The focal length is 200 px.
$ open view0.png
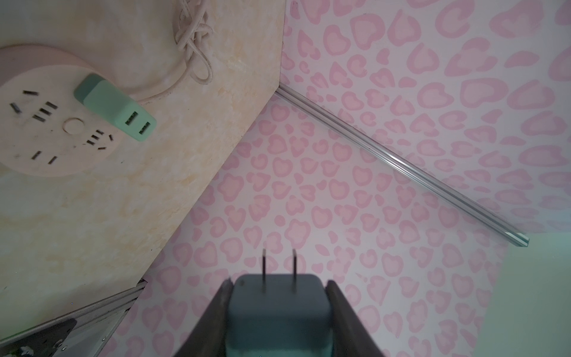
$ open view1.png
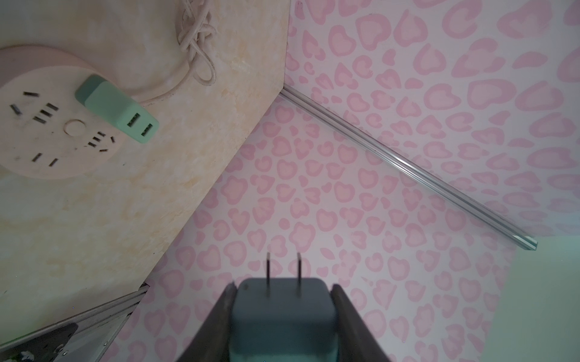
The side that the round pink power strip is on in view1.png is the left.
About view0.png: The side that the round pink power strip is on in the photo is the left.
